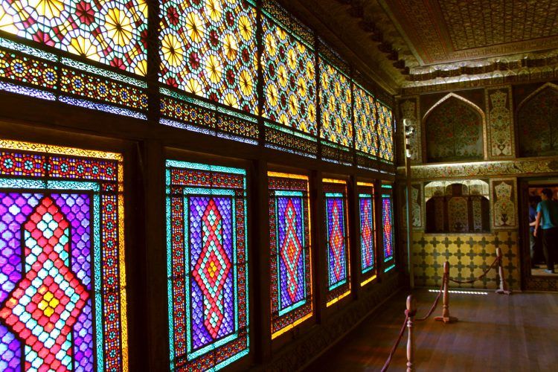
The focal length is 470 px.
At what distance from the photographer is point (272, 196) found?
3.96 metres

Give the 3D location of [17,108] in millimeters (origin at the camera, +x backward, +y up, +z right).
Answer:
(-1872, 307, -1042)

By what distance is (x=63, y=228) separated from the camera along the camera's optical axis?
214 centimetres

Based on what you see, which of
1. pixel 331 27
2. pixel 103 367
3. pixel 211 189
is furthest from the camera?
pixel 331 27

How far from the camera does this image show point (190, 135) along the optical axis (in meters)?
2.84

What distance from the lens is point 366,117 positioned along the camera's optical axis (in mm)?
6699

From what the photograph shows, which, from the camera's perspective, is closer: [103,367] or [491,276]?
[103,367]

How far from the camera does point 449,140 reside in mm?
8469

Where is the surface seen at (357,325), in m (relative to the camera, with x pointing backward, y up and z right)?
(-5.70, -1.69, 0.95)

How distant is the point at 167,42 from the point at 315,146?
7.62 ft

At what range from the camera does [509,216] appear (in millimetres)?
7922

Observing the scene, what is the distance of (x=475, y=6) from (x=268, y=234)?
3.64 meters

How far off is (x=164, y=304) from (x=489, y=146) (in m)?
7.04

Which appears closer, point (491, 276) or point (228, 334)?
point (228, 334)

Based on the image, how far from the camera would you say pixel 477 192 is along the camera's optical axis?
8.42 metres

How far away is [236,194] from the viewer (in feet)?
11.3

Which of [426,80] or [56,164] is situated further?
[426,80]

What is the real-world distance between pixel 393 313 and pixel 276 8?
433 cm

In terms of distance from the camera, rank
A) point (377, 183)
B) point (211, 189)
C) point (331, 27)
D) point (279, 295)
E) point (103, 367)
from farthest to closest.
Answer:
1. point (377, 183)
2. point (331, 27)
3. point (279, 295)
4. point (211, 189)
5. point (103, 367)

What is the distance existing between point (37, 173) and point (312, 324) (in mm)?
3132

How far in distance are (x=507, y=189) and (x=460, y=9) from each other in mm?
3756

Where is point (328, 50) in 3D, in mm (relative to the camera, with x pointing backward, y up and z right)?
(-5383, 1547, 567)

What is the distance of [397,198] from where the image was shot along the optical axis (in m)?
8.37
